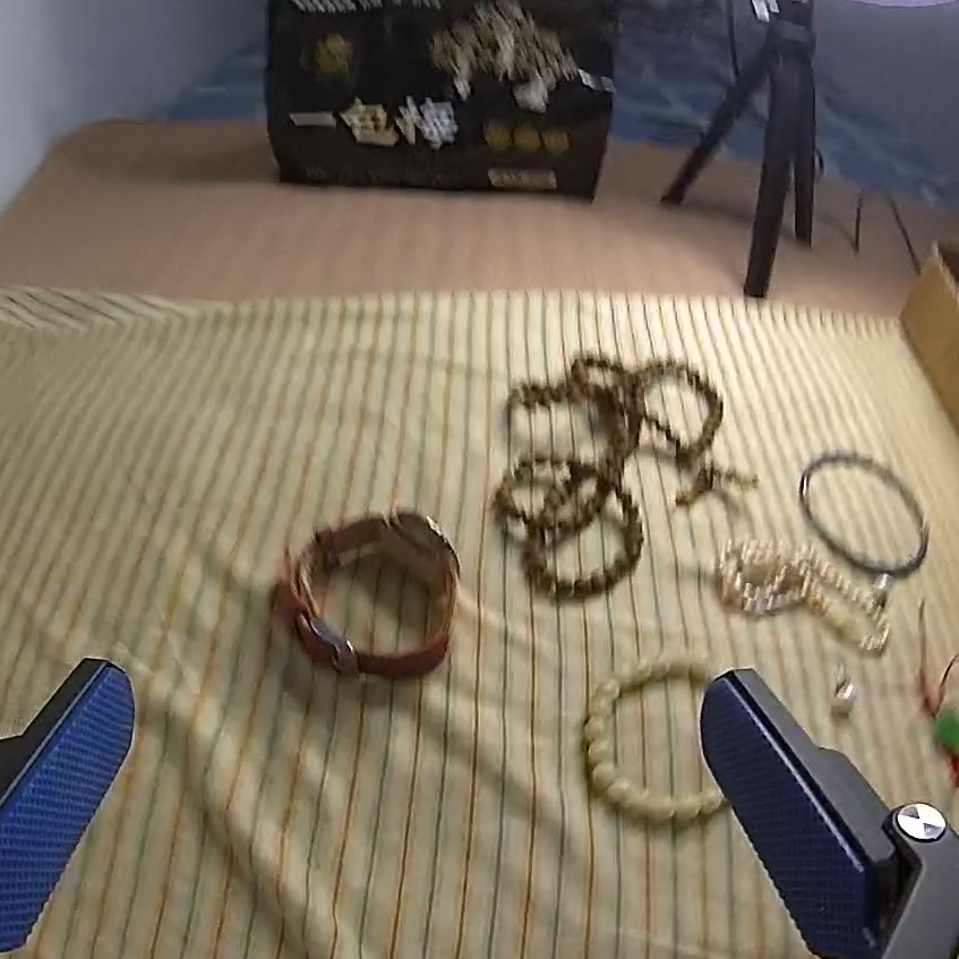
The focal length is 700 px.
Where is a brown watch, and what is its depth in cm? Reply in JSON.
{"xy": [403, 538], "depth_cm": 24.0}
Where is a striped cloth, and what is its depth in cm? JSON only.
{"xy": [371, 916], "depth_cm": 17.1}
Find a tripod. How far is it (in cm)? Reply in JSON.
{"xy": [787, 58], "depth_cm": 32.7}
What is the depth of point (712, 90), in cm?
78.0
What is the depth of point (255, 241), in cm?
41.3
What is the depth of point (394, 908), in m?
0.173
